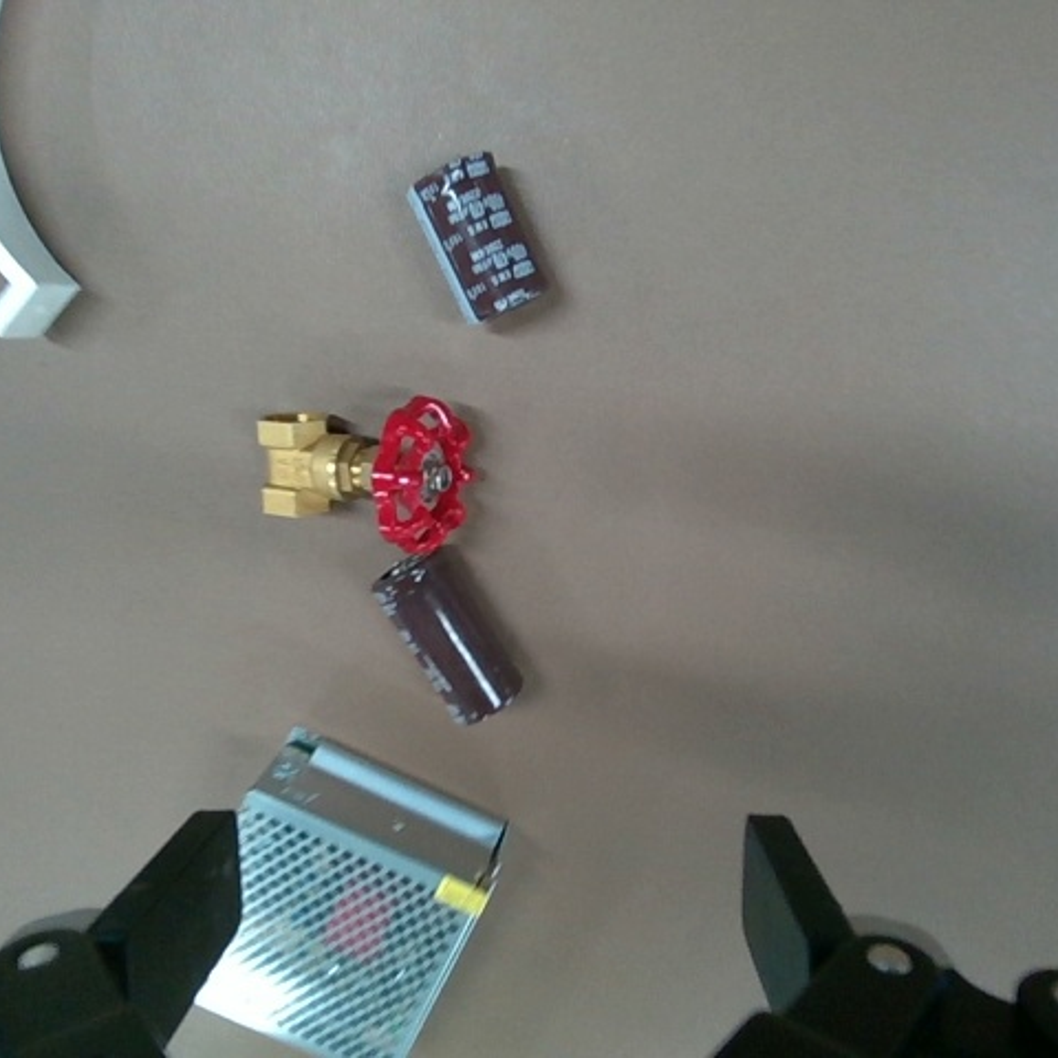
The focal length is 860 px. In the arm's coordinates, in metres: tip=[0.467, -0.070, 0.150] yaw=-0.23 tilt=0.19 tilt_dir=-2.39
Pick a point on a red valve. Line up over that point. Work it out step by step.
Red valve: pixel (402, 470)
Where the gripper would land: (563, 596)
Error right in the picture: about -0.047 m
Error up in the picture: about 0.056 m
Picture right, in the arm's axes = (cos(yaw), sin(yaw)) = (cos(-0.23), sin(-0.23)) = (0.974, -0.228)
Picture up, in the arm's axes = (-sin(yaw), cos(yaw)) = (0.228, 0.974)
Move = error right * picture right + error up * picture up = -0.047 * (0.974, -0.228) + 0.056 * (0.228, 0.974) = (-0.033, 0.065) m
Goal = tip + move = (0.467, -0.070) + (-0.033, 0.065) = (0.434, -0.005) m
Length of the move = sqrt((-0.033)^2 + 0.065^2) = 0.073 m
Lined up before the move (within 0.02 m)? 0.073 >= 0.02, so no
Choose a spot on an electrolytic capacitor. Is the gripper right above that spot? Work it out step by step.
Electrolytic capacitor: pixel (448, 640)
Where the gripper would land: (563, 596)
Error right in the picture: about -0.040 m
Error up in the picture: about -0.009 m
Picture right, in the arm's axes = (cos(yaw), sin(yaw)) = (cos(-0.23), sin(-0.23)) = (0.974, -0.228)
Picture up, in the arm's axes = (-sin(yaw), cos(yaw)) = (0.228, 0.974)
Move = error right * picture right + error up * picture up = -0.040 * (0.974, -0.228) + (-0.009) * (0.228, 0.974) = (-0.041, 0.000) m
Goal = tip + move = (0.467, -0.070) + (-0.041, 0.000) = (0.426, -0.070) m
Length of the move = sqrt((-0.041)^2 + 0.000^2) = 0.041 m
Lined up (within 0.02 m)? 0.041 >= 0.02, so no
